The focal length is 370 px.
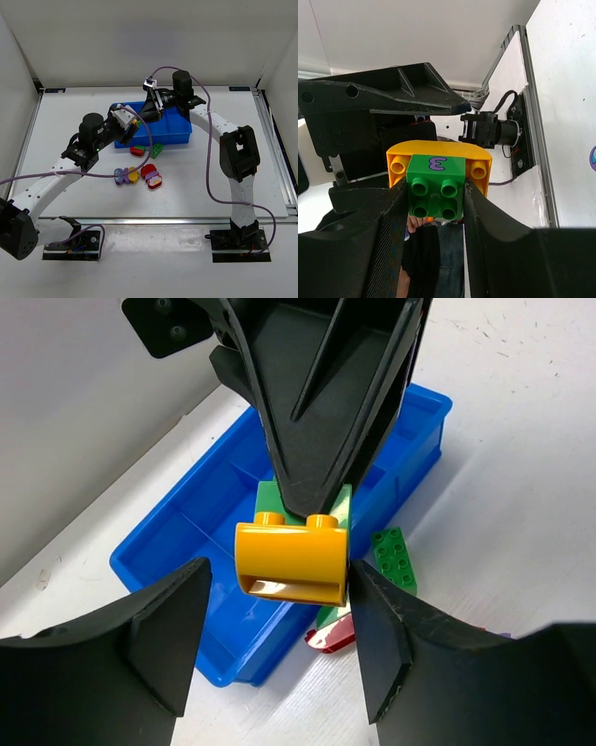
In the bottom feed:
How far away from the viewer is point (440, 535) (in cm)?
39.0

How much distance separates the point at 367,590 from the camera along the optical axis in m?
0.111

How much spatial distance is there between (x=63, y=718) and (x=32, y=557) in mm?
599

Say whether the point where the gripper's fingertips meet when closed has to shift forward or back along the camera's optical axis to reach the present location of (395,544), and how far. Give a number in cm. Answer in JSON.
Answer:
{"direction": "forward", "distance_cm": 20.7}

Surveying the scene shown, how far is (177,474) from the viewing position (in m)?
0.537

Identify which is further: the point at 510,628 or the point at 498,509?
the point at 498,509

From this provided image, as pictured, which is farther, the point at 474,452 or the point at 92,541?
the point at 92,541

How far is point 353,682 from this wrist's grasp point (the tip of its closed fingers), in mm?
251

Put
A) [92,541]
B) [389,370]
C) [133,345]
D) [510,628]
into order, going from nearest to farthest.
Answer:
[389,370], [510,628], [133,345], [92,541]

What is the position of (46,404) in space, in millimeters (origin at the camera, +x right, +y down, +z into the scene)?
(-309, -152, 457)

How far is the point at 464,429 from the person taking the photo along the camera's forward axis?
439 mm

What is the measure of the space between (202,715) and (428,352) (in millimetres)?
539

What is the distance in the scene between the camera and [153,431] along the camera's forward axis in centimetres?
57.6

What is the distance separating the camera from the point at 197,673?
1.304 feet

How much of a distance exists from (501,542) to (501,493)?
5.8 cm

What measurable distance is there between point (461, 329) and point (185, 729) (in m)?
0.615

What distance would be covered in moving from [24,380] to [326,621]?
44.5 cm

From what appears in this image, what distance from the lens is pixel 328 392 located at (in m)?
0.123

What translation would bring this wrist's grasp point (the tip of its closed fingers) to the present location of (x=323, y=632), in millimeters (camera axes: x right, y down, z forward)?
(37, 86, 202)

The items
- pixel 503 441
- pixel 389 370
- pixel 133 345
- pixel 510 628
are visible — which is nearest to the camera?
pixel 389 370

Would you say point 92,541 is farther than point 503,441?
Yes

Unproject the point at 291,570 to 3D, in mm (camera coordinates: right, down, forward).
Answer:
(0, 13, 106)

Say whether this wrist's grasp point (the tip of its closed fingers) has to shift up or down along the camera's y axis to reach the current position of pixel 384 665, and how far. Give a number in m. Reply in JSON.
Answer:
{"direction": "down", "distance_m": 0.018}

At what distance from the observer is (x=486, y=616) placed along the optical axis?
0.344 m

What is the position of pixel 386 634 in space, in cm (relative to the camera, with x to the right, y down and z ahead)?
(2.3, 2.6, 8.8)

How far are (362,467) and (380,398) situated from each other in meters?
0.041

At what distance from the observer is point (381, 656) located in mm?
94
